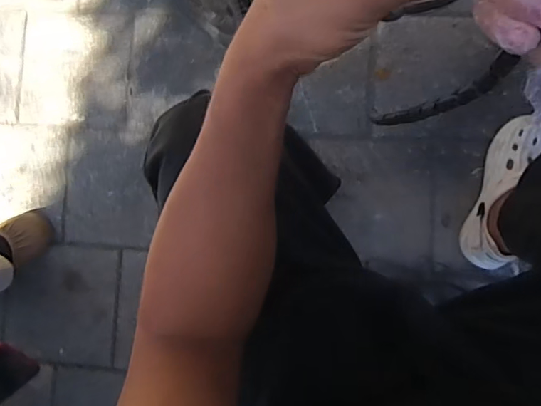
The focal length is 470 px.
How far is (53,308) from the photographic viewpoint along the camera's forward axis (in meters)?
0.930

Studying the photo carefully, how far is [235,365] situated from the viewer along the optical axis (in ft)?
1.171

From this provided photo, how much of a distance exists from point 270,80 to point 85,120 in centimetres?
73.3

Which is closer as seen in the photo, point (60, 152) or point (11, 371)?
point (11, 371)

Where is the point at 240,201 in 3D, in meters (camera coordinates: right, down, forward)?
(-0.021, -0.002, 0.328)

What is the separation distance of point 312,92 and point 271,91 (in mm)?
613

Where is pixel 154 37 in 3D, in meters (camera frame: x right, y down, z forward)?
(-0.234, -0.335, 0.912)

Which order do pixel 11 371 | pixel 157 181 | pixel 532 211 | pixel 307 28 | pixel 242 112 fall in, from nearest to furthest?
1. pixel 307 28
2. pixel 242 112
3. pixel 157 181
4. pixel 11 371
5. pixel 532 211

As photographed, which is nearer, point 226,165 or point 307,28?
point 307,28

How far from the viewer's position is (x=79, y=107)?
0.914 meters

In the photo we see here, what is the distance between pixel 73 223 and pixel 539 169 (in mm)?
819

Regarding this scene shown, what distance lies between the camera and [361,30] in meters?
0.268

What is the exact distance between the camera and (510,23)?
24.1 centimetres

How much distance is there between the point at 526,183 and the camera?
0.698m

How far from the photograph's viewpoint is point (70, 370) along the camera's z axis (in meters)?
0.984

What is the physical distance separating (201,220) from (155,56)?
69.0cm

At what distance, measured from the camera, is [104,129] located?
0.913 m

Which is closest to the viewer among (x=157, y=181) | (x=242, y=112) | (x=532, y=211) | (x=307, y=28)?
(x=307, y=28)

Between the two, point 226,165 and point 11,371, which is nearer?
point 226,165

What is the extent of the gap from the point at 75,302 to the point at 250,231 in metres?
0.740

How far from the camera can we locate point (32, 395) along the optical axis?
3.155 ft

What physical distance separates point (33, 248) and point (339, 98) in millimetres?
666

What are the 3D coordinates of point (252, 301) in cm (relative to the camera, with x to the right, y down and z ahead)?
(-1.5, 7.3, 35.8)
